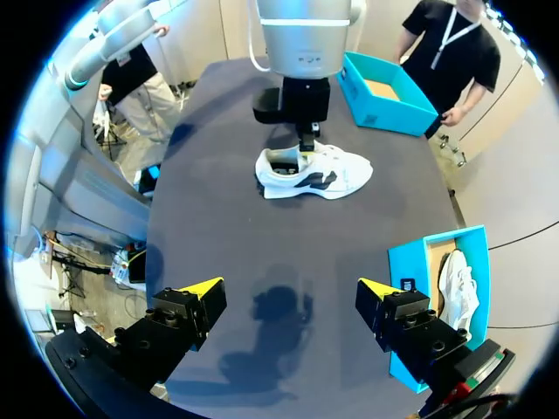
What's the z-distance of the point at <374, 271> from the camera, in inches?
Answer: The point at <374, 271> sits about 15.8 in away.
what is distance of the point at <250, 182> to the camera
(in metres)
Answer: About 0.457 m from the camera.
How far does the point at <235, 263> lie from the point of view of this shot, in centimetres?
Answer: That's 39.4 cm.
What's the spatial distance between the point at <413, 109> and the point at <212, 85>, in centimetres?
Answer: My estimate is 78.8 cm.
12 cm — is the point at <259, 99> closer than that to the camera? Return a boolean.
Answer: False
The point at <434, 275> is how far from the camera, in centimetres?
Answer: 39.3 cm, roughly.
